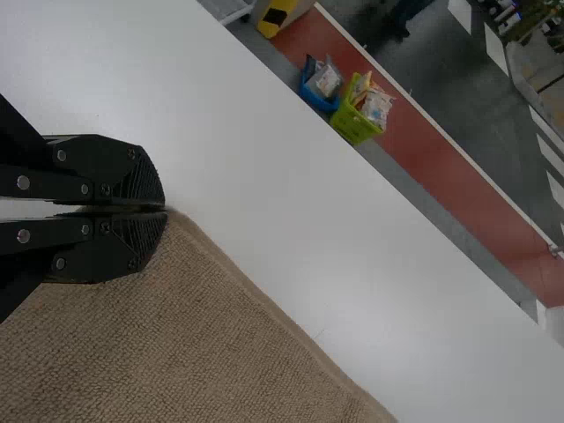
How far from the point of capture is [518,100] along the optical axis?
5.070 metres

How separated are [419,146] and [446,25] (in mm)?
3303

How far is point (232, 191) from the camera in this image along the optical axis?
254 millimetres

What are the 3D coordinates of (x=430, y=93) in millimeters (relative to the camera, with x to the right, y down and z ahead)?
(1323, -1015, 3053)

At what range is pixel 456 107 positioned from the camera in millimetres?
3266

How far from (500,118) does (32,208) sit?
478.9 centimetres

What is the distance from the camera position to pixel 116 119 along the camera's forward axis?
0.747 feet

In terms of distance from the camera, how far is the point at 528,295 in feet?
7.550

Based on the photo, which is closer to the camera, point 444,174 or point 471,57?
point 444,174

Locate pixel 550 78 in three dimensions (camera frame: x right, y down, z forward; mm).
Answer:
(4564, -2197, 5815)

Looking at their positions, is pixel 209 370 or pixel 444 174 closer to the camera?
pixel 209 370

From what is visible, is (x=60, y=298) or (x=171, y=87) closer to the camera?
(x=60, y=298)

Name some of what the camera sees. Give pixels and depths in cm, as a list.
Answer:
- towel [203,327]: 19.8 cm

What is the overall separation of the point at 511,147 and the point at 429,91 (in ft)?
4.585

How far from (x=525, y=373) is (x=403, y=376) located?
0.618ft

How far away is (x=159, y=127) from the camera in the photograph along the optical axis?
244mm

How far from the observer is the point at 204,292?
0.207m

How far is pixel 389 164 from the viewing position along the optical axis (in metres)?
2.046
